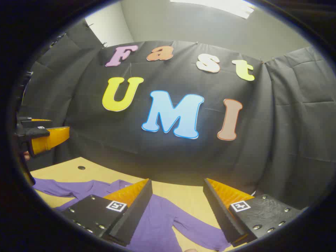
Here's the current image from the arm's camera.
closest to cam between the wooden table located at 180,196 and point 251,82?
(A) the wooden table located at 180,196
(B) point 251,82
A
I need to know which is nearer the camera, point 94,182 or point 145,173.
(A) point 145,173
(B) point 94,182
B
Need depth of point 162,176 from the camera.
(A) 646 millimeters
(B) 1003 millimeters
A
Does the gap between the lens and point 229,160 exceed 1200 millimeters?
(A) No
(B) Yes
A
Determine whether point 177,94 is positioned at a distance of less than 380 millimeters from the camera.
(A) No
(B) Yes
A
Quick one: depth of point 169,51?
(A) 2810 millimeters
(B) 750 millimeters
(C) 5437 millimeters
(D) 1452 millimeters
B
What's the length of the vector from point 169,51 to the wooden table located at 180,196?
(A) 1975 millimeters
(B) 1150 millimeters
(C) 669 millimeters
B
